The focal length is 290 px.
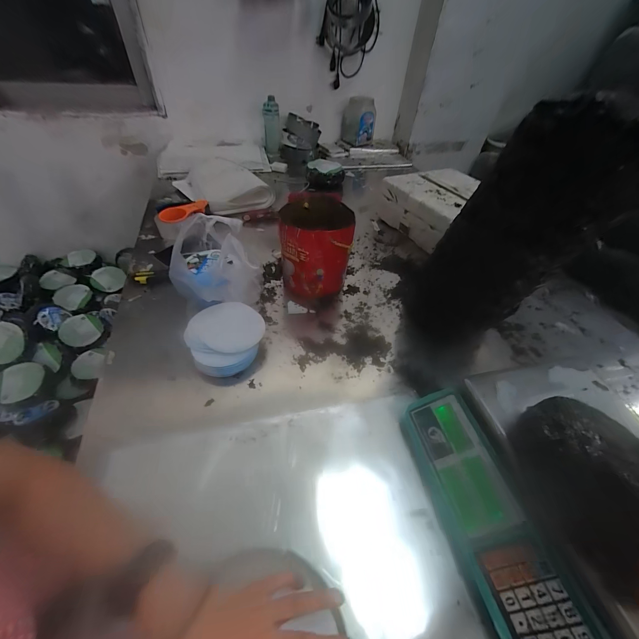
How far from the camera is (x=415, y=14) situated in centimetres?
124.7

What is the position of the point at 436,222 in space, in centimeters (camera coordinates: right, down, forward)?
(32.9, -27.3, 81.4)

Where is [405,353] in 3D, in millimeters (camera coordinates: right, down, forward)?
(185, 74, 623)

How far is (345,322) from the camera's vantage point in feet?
2.192

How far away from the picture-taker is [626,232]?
1065 millimetres

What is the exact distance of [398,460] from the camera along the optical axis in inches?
17.85

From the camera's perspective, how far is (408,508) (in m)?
0.417

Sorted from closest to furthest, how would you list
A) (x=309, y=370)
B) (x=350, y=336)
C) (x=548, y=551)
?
(x=548, y=551), (x=309, y=370), (x=350, y=336)

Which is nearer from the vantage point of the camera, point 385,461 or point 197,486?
point 197,486

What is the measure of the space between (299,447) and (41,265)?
5.583 feet

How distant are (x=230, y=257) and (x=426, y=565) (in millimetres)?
574

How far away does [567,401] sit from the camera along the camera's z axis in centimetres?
40.7

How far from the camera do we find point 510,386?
43.4 centimetres

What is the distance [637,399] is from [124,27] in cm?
183.2

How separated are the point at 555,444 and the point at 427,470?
167 mm

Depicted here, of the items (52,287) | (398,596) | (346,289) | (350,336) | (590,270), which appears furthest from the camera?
(52,287)

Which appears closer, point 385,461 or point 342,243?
point 385,461

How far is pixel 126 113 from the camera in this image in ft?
3.790

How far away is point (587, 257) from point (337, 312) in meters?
1.164

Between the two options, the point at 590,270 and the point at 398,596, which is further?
the point at 590,270

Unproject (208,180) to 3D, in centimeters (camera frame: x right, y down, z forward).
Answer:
(-46.4, -57.9, 120.6)

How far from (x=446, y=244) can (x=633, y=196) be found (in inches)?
10.08

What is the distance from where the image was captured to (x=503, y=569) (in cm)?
34.3
